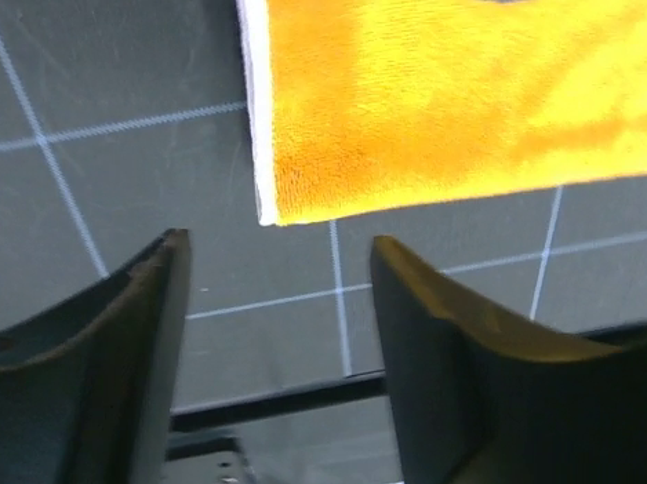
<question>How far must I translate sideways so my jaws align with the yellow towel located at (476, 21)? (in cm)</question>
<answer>right: 6.3 centimeters</answer>
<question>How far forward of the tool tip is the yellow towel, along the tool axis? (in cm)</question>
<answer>6.7 centimeters</answer>
